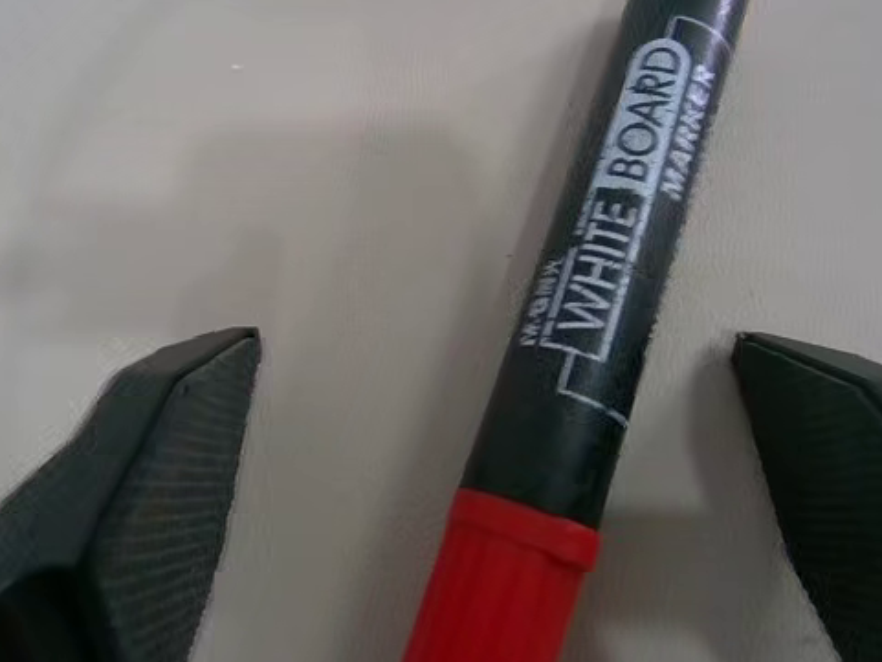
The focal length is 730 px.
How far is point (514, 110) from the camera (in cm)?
11.7
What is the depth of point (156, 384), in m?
0.075
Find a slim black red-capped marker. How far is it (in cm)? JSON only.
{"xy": [519, 545], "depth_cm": 8.0}
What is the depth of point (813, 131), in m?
0.109
